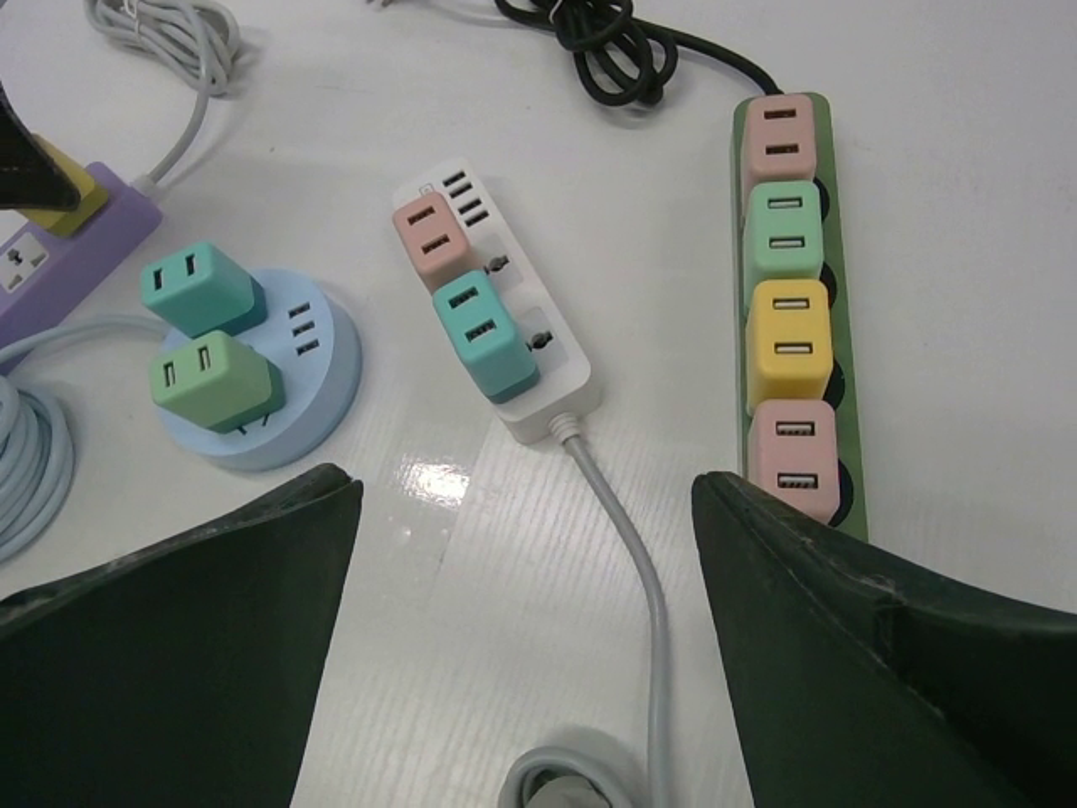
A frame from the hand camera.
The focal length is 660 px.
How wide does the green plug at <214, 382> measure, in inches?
2.0 inches, roughly.

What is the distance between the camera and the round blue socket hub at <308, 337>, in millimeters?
That's 338 millimeters.

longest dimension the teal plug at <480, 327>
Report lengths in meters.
That's around 0.055 meters.

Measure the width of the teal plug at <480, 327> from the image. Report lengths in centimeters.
Just about 2.6 centimeters.

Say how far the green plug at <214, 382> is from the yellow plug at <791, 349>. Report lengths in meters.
Around 0.237 meters.

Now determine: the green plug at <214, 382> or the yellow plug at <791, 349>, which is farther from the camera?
The green plug is farther.

